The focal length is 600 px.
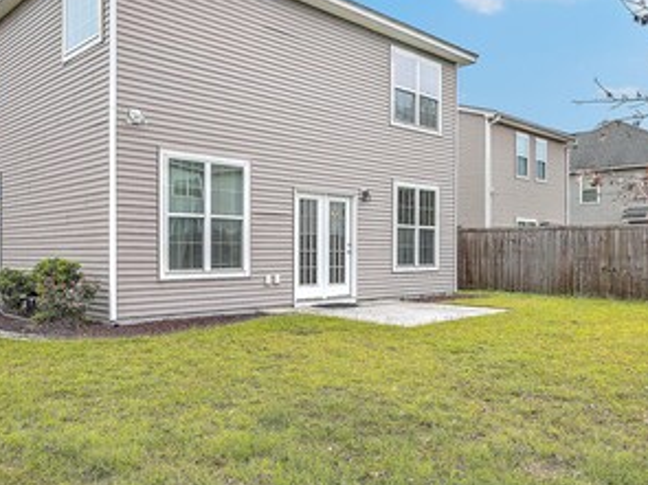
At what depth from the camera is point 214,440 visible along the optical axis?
12.2ft

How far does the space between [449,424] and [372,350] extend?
2592 mm

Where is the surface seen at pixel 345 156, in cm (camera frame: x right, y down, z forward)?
(35, -161, 1153)

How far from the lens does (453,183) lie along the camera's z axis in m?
14.2

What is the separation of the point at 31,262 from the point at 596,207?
80.3ft

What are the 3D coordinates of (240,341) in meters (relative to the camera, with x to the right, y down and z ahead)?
(-1.03, 1.19, 7.10)

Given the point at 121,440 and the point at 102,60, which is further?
the point at 102,60

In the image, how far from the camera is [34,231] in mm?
9858

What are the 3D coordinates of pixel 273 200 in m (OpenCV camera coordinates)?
(-0.90, -0.70, 10.15)

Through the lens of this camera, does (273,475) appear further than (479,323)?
No

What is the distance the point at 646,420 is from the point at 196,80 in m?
7.31

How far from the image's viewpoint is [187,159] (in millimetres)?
8958

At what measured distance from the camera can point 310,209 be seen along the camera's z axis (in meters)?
11.0

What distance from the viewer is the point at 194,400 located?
4635mm

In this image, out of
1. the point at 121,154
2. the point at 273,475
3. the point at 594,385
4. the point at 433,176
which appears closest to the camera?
the point at 273,475

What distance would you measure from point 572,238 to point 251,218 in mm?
8209

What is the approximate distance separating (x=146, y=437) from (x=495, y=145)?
745 inches

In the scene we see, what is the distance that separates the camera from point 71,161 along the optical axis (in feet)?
29.3

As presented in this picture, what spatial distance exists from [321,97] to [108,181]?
456 cm

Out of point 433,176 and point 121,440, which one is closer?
point 121,440

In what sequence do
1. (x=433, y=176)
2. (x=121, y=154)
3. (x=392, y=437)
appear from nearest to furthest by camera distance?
(x=392, y=437)
(x=121, y=154)
(x=433, y=176)

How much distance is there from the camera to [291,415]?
428 centimetres

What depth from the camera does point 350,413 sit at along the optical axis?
4.38 m
